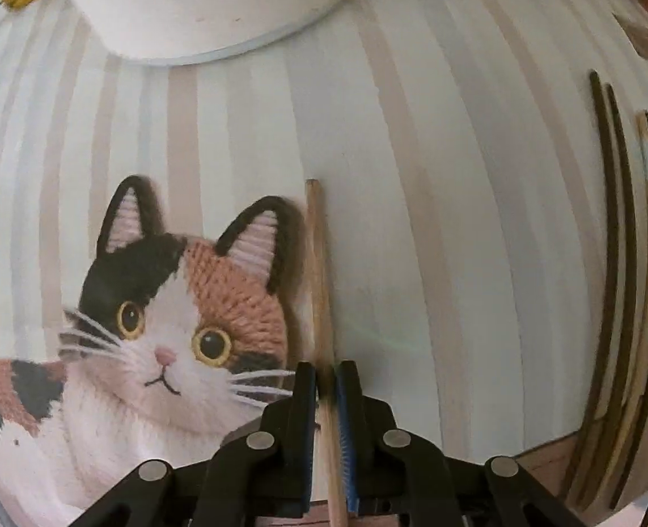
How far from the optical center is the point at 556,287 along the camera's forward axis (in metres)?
0.13

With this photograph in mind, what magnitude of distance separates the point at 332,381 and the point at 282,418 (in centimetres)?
3.9

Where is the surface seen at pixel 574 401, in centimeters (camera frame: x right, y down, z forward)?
(11.9, 6.4, 12.4)

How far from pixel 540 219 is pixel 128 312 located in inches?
7.27

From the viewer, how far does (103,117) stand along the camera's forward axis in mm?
141

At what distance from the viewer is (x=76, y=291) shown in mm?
131

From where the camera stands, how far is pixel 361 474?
6.5 centimetres

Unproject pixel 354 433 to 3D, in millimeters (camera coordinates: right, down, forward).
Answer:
(7, 41, 77)

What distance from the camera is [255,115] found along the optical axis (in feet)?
0.46

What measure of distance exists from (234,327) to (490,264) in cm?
10.5

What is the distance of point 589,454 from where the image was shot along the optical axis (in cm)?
12.2

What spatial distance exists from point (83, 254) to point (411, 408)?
0.16 meters

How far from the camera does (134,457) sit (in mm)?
120

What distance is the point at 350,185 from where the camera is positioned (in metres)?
0.14

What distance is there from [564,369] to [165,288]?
0.18 m

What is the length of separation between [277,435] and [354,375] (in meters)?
0.04

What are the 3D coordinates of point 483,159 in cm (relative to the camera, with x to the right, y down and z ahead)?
(7.0, -4.7, 13.8)

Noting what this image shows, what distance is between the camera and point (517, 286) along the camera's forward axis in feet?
0.43
